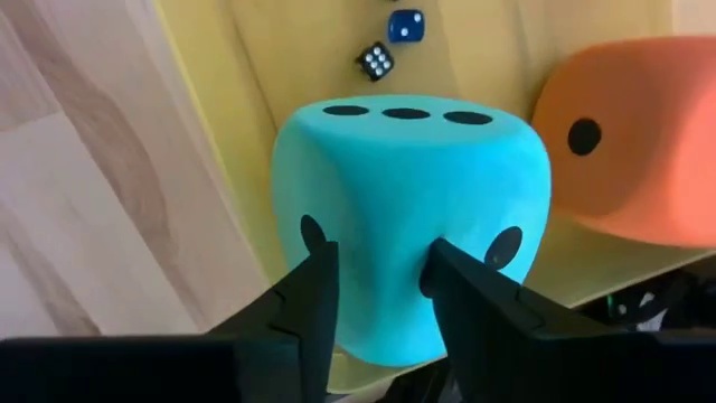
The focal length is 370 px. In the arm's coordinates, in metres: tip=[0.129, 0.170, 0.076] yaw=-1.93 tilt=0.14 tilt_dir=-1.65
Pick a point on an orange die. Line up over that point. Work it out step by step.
Orange die: pixel (624, 118)
Going straight down, the gripper lands at: (392, 261)
Offset right in the image ≈ 0.099 m
Offset up in the image ≈ 0.037 m
Image right, in the arm's axes = (cos(yaw), sin(yaw)) = (cos(-1.93), sin(-1.93)) = (-0.352, -0.936)
Image up, in the arm's axes = (-sin(yaw), cos(yaw)) = (0.936, -0.352)
Move = offset right × image right + offset up × image up = 0.099 × (-0.352, -0.936) + 0.037 × (0.936, -0.352) = (0.000, -0.106) m
Target = tip + move = (0.129, 0.170) + (0.000, -0.106) = (0.129, 0.064) m
Distance to move = √(0.000² + (-0.106)²) = 0.106 m
Lined up already (within 0.02 m)? 0.106 ≥ 0.02, so no
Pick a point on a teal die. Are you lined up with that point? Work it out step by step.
Teal die: pixel (408, 169)
Going straight down, the gripper lands at: (392, 261)
Offset right in the image ≈ 0.003 m
Offset up in the image ≈ 0.028 m
Image right, in the arm's axes = (cos(yaw), sin(yaw)) = (cos(-1.93), sin(-1.93)) = (-0.352, -0.936)
Image up, in the arm's axes = (-sin(yaw), cos(yaw)) = (0.936, -0.352)
Move = offset right × image right + offset up × image up = 0.003 × (-0.352, -0.936) + 0.028 × (0.936, -0.352) = (0.025, -0.013) m
Target = tip + move = (0.129, 0.170) + (0.025, -0.013) = (0.154, 0.157) m
Distance to move = √(0.025² + (-0.013)²) = 0.028 m
Lined up (within 0.02 m)? 0.028 ≥ 0.02, so no
